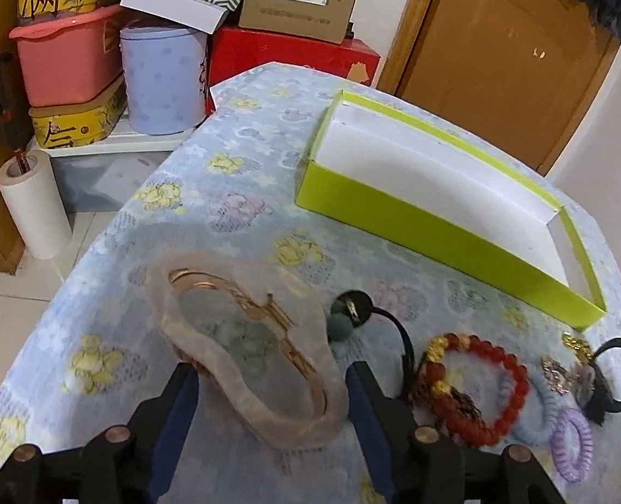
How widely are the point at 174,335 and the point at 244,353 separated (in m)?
0.039

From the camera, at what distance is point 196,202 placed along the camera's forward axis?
0.188 m

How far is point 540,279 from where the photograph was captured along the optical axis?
19.8 cm

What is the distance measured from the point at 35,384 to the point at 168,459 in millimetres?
80

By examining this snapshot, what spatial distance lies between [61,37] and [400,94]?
0.910 metres

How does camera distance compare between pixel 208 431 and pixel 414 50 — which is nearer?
pixel 208 431

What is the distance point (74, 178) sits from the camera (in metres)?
0.671

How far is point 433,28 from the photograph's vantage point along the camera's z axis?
0.751m

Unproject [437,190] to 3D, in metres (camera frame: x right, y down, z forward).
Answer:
(0.111, -0.054, 0.272)

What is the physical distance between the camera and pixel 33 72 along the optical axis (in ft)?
1.432

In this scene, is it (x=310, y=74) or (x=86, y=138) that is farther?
(x=86, y=138)

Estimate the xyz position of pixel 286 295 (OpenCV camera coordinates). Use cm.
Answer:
(-0.9, 1.7, 13.1)

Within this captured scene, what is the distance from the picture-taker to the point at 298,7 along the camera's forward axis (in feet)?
1.964

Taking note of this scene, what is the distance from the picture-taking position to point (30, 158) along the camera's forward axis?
0.527m

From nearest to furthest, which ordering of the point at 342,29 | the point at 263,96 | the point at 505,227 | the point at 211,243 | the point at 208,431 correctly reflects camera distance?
the point at 208,431, the point at 211,243, the point at 505,227, the point at 263,96, the point at 342,29

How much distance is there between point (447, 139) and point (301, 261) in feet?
0.726

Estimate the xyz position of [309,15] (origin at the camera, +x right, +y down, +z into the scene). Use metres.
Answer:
(0.016, -0.537, 0.617)

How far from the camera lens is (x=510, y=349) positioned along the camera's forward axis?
0.181m

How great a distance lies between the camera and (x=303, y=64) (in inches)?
27.61

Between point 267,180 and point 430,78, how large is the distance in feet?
3.014

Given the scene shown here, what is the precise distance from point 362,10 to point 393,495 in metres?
1.007

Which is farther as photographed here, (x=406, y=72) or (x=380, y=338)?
(x=406, y=72)

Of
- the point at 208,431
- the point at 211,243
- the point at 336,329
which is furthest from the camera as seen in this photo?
the point at 211,243
